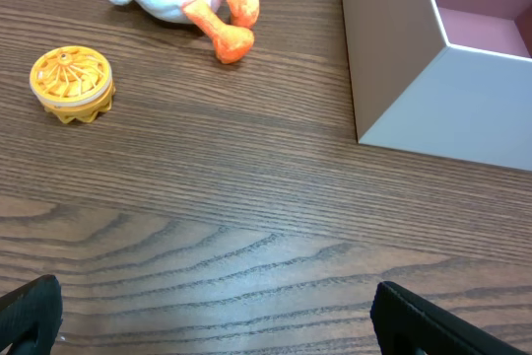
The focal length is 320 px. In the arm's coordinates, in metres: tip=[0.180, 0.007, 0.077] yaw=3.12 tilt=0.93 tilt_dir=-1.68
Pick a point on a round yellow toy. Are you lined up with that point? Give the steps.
Round yellow toy: at (72, 84)
Where the gripper would land, going straight down: (196, 313)
Error right in the picture ≈ -0.086 m
Error up in the picture ≈ 0.131 m
Picture right, in the arm's axes = (cos(yaw), sin(yaw)) = (cos(3.12), sin(3.12)) = (-1.000, 0.022)
Picture up, in the arm's axes = (-sin(yaw), cos(yaw)) = (-0.022, -1.000)
Move = error right × picture right + error up × picture up = -0.086 × (-1.000, 0.022) + 0.131 × (-0.022, -1.000) = (0.083, -0.133) m
Target = tip + move = (0.180, 0.007) + (0.083, -0.133) = (0.263, -0.126) m
Length of the move = √(0.083² + (-0.133)²) = 0.157 m
Lined up (within 0.02 m)? 0.157 ≥ 0.02, so no
